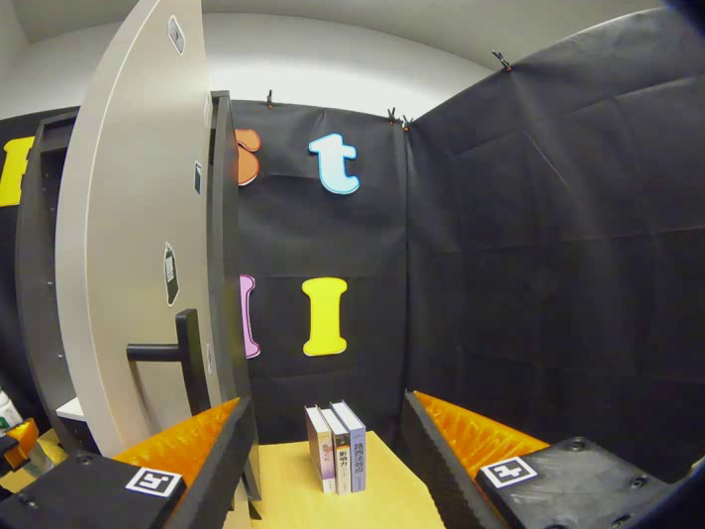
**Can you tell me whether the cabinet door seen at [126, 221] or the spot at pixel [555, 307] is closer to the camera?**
the cabinet door seen at [126, 221]

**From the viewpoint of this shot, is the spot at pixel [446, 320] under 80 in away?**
yes

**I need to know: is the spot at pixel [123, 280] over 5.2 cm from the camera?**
yes

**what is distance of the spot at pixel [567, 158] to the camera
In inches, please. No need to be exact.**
around 22 in

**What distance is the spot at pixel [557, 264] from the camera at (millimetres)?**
around 617 mm

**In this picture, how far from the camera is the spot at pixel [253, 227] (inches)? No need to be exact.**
around 38 in

